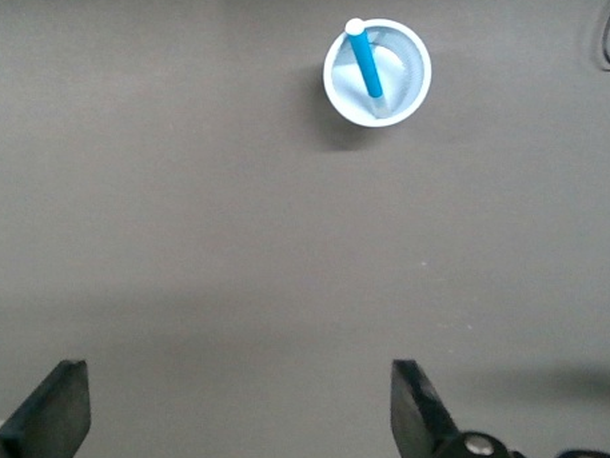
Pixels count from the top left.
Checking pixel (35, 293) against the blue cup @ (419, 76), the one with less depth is the blue cup @ (419, 76).
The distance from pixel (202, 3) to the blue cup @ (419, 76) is 0.243 meters.
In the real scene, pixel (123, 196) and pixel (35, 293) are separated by 0.158 meters, point to point.
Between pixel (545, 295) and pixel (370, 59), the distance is 0.321 meters.
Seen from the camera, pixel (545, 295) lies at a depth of 0.575 meters.
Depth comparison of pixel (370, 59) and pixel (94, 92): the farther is pixel (94, 92).
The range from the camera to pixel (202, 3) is 0.522 meters.
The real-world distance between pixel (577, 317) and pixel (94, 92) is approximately 0.574 meters.
